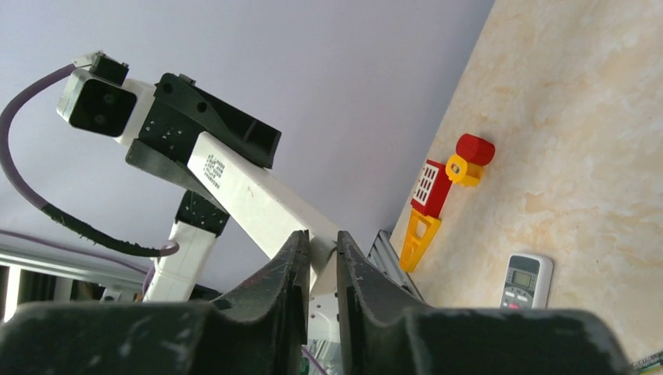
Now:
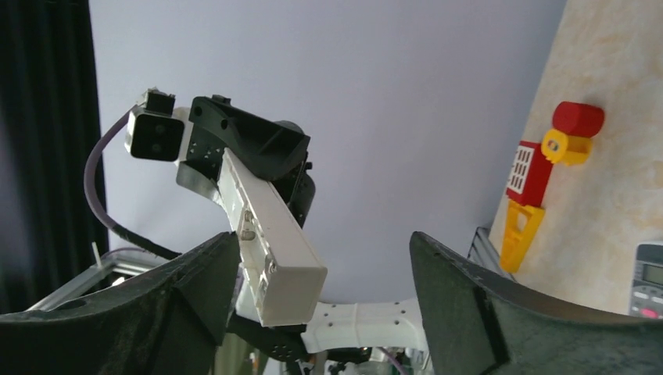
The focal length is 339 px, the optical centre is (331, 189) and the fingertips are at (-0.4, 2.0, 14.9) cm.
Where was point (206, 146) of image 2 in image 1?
[165, 126]
